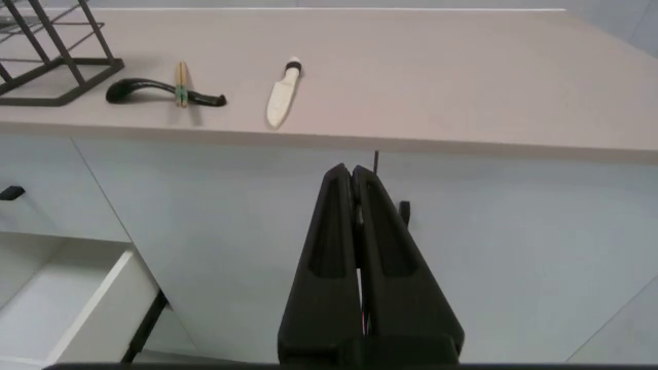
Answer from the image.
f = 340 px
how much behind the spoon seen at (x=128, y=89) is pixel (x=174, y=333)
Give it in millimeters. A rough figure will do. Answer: 373 mm
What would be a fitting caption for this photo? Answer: A black gripper faces a counter with a few utensils on top.
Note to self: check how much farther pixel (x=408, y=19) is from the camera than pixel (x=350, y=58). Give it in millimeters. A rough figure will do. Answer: 184 mm
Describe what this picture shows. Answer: Black gripper fingers point toward pale cabinets with an open drawer at the lower left, below a pinkish-beige counter holding a knife, a black spoon-like utensil, a small wooden item and part of a dark wire rack.
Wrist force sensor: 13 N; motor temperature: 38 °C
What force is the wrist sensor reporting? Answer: 13 N
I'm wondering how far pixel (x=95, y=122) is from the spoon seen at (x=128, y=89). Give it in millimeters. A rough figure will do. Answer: 58 mm
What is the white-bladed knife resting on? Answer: The countertop
